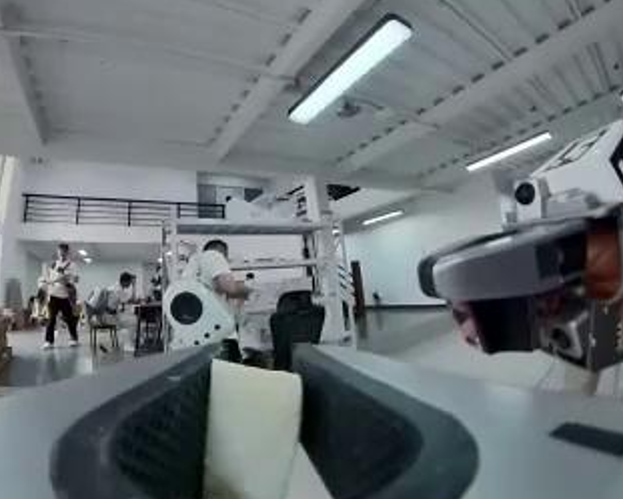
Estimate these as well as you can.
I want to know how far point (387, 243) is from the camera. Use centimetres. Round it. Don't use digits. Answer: six hundred six centimetres
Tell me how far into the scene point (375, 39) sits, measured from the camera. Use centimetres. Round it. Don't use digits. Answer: one hundred fifty-four centimetres
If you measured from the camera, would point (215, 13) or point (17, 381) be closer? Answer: point (215, 13)
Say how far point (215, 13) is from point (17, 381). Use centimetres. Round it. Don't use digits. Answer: three hundred eighty-eight centimetres
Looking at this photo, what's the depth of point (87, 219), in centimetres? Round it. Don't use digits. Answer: four hundred sixty-nine centimetres
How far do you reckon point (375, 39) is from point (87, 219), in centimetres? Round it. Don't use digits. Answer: five hundred sixty-five centimetres
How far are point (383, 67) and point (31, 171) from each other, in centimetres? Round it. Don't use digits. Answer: six hundred twenty-nine centimetres
